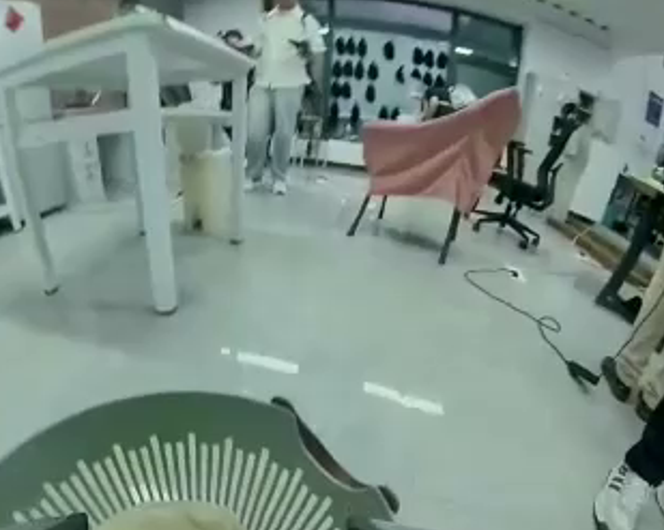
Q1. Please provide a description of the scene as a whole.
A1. The scene is a brightly lit room with a pale, glossy floor, viewed from above a green slotted basket. A white table stands on the left, while a chair covered in pink cloth and a black office chair are farther back. A person in light clothing stands in the background, and parts of other people's legs and shoes are visible at the right edge.

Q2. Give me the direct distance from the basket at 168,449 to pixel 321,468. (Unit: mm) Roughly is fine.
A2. 163 mm.

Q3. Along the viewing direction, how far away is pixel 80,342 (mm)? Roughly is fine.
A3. 675 mm.

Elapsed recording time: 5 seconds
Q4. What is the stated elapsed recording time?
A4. 5 seconds

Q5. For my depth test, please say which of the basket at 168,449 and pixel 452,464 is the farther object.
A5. Pixel 452,464.

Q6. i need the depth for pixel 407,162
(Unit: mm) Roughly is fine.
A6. 1706 mm.

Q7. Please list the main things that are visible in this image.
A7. White table, cloth-draped chair, office chair, green slotted basket, cable, people

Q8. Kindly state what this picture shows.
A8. The picture shows an indoor workspace with a white table, a chair draped in pink cloth, and a green slotted basket in the foreground.

